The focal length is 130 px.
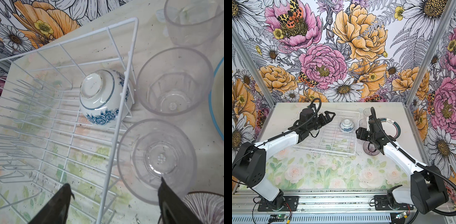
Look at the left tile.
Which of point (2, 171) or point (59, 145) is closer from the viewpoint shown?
point (59, 145)

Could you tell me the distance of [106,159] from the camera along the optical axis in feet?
0.834

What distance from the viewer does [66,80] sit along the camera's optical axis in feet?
1.267

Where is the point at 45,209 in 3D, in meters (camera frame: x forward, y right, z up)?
(0.066, -0.036, -0.049)

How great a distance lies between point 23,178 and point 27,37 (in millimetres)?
510

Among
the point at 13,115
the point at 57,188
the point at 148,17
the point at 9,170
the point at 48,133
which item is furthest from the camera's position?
the point at 13,115

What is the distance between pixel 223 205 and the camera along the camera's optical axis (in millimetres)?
155

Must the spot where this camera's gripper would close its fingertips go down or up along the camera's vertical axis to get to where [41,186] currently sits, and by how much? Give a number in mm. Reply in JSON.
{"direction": "down", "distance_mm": 124}

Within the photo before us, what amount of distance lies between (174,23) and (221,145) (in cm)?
17.1

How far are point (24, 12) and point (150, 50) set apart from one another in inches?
17.98

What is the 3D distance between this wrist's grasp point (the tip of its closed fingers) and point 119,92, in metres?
0.150

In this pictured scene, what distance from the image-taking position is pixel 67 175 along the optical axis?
0.290 metres

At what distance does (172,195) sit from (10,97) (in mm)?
650

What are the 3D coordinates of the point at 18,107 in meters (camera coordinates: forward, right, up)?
(0.498, -0.364, 0.016)

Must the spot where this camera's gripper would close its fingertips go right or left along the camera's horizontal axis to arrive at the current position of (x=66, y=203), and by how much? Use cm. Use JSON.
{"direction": "left", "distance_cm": 3.1}

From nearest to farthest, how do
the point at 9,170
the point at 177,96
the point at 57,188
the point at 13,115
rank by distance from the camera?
the point at 177,96, the point at 57,188, the point at 9,170, the point at 13,115

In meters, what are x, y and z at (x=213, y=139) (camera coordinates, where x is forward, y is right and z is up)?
(0.181, 0.151, -0.039)

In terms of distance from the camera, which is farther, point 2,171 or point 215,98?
point 2,171

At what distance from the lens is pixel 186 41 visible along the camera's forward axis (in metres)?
0.182

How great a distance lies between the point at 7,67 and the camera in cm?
68.8

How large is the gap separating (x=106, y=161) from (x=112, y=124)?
0.247 ft

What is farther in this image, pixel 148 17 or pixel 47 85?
pixel 47 85

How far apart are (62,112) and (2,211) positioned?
33.3 centimetres

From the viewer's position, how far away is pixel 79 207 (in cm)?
25.0

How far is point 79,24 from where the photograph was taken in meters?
0.465

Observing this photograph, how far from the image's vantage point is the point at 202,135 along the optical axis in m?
0.190

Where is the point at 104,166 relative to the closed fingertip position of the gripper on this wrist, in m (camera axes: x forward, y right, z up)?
(0.161, -0.017, -0.050)
